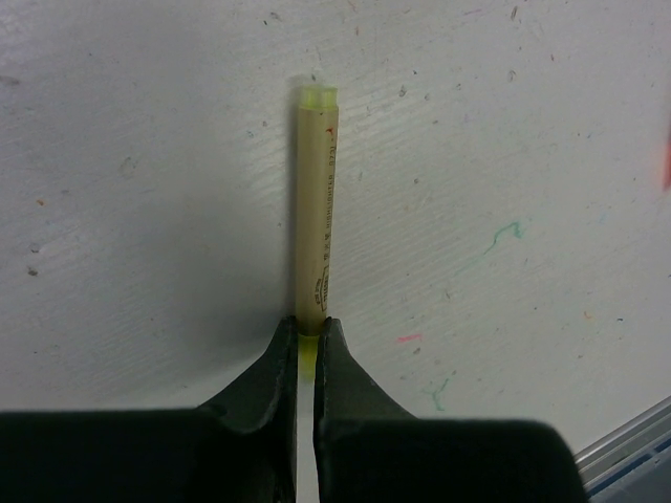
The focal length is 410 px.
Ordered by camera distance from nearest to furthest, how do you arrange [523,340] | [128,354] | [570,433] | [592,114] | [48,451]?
1. [48,451]
2. [128,354]
3. [592,114]
4. [523,340]
5. [570,433]

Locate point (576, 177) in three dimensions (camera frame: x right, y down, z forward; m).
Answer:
(0.099, -0.033, 0.171)

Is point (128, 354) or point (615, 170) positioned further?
point (615, 170)

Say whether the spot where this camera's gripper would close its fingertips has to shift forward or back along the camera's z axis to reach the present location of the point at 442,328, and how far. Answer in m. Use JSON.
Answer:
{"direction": "forward", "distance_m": 0.035}

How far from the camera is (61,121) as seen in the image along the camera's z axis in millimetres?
98

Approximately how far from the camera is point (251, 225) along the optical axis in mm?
128

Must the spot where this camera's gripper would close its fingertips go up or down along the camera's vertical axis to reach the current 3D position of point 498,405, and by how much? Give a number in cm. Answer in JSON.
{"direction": "down", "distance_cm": 6.1}

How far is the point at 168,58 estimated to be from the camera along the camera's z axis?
100mm

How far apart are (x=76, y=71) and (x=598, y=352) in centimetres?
28.5

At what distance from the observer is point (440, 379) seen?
0.200 meters

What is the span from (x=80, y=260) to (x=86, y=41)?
0.057 metres

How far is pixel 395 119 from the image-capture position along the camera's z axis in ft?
0.426

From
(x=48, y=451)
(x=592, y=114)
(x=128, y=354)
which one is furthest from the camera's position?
(x=592, y=114)

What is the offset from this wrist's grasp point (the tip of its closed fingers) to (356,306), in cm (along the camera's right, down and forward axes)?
(1.4, -0.4, 1.1)

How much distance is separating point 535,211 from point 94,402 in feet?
0.596

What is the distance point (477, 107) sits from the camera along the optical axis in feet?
0.455

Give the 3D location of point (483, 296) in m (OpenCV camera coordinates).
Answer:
(0.064, 0.019, 0.184)

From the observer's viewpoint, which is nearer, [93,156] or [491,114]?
[93,156]

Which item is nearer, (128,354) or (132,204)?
(132,204)

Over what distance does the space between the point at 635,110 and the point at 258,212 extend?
0.521ft

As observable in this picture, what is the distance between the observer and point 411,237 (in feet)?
0.504

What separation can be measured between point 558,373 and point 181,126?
240mm

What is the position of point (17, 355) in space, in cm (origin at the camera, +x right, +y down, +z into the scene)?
(-9.6, 3.0, 12.0)

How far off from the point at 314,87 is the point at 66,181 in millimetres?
70

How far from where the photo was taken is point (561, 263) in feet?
0.636

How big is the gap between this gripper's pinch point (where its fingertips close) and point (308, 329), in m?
0.021

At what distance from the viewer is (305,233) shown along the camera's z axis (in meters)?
0.128
